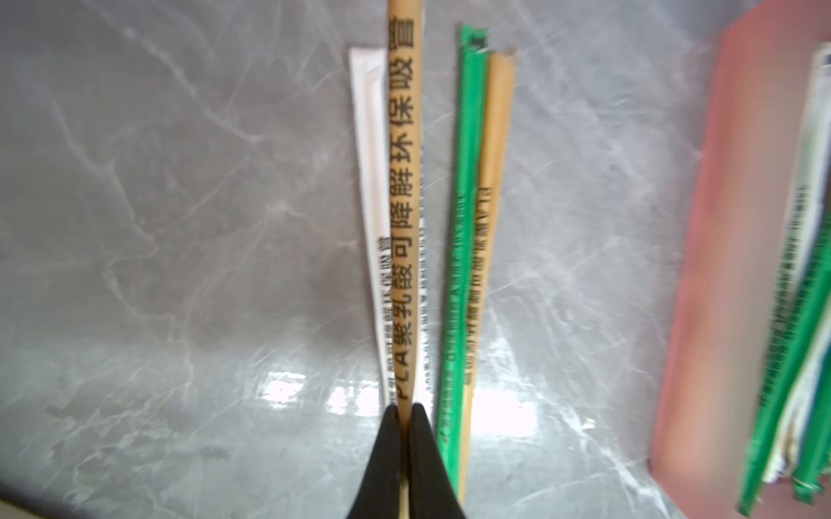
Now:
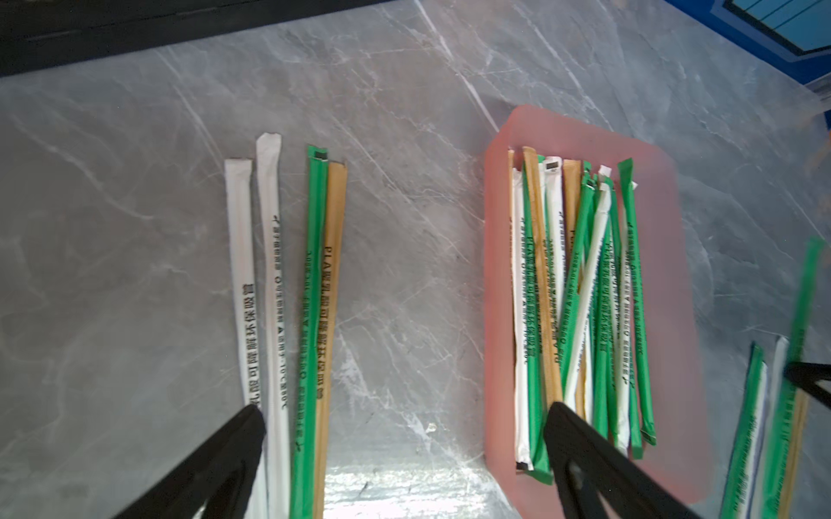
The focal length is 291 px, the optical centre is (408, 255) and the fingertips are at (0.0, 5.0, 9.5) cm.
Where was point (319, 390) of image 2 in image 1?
[467, 375]
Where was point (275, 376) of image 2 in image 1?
[418, 356]
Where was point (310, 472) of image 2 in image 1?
[455, 465]
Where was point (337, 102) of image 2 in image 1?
out of view
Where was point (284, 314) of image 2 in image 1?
[427, 277]
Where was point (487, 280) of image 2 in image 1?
[693, 243]
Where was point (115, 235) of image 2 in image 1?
[219, 162]
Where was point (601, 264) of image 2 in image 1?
out of view
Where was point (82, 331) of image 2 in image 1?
[199, 285]
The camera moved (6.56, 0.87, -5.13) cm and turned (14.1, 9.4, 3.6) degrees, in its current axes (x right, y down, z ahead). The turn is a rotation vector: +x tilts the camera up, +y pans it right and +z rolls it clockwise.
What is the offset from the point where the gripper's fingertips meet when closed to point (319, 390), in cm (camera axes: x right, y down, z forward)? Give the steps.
Match in image 1: (467, 375)
Lens distortion: small
Corrected for the turn = (467, 375) rotated by (-14.1, -9.4, -3.6) degrees = (434, 463)
Shift in x = 434 − 319 = 115 px
Pixels from centre = 434 − 408 = 26 px
Depth = (focal length × move right − pixels from centre × move ahead) / shift = (291 × 6.56 − 26 × (-5.13)) / 115 = (1908.96 − (-133.38)) / 115 = 2042.34 / 115 = 17.8 cm
Right of the camera ≈ -5.4 cm
Down from the camera ≈ 7.7 cm
From the fingertips = (right, down, depth) − fingertips = (-5.4, 7.7, 17.8) − (0.0, 5.0, 9.5) = (-5.4, 2.7, 8.3) cm
Is that point where the fingertips would close? no
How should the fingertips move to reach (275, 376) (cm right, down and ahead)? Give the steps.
Match in image 1: (418, 356)
Lens distortion: small
Corrected for the turn = (418, 356) rotated by (-14.1, -9.4, -3.6) degrees = (378, 447)
Shift in x = 378 − 275 = 103 px
Pixels from centre = 378 − 408 = -30 px
Depth = (focal length × move right − pixels from centre × move ahead) / shift = (291 × 6.56 − (-30) × (-5.13)) / 103 = (1908.96 − 153.9) / 103 = 1755.06 / 103 = 17.0 cm
Right of the camera ≈ -7.8 cm
Down from the camera ≈ 6.7 cm
From the fingertips = (right, down, depth) − fingertips = (-7.8, 6.7, 17.0) − (0.0, 5.0, 9.5) = (-7.8, 1.7, 7.5) cm
Is that point where the fingertips would close? no
